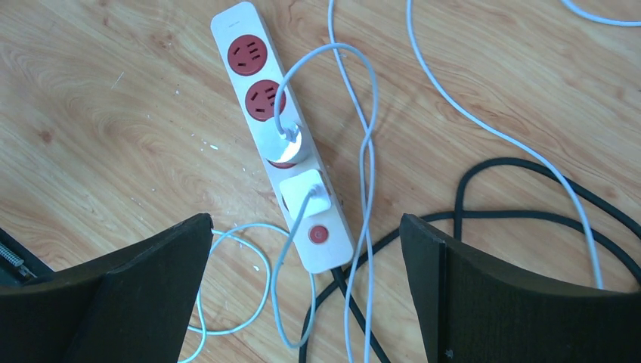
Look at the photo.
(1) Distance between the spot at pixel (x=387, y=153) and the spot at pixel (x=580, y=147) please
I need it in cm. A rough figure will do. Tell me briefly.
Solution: Going straight from the spot at pixel (x=387, y=153) to the spot at pixel (x=580, y=147) covers 16 cm.
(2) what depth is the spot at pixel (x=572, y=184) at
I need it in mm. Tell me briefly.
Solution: The estimated depth of the spot at pixel (x=572, y=184) from the camera is 269 mm.
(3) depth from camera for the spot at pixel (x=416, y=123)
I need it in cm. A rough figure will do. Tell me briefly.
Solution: Relative to the camera, the spot at pixel (x=416, y=123) sits at a depth of 29 cm.
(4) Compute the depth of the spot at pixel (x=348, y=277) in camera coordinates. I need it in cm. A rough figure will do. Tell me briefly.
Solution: Seen from the camera, the spot at pixel (x=348, y=277) lies at a depth of 30 cm.
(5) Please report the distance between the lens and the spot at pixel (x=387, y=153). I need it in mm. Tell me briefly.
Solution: From the lens, the spot at pixel (x=387, y=153) is about 297 mm away.
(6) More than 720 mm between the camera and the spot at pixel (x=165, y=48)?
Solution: No.
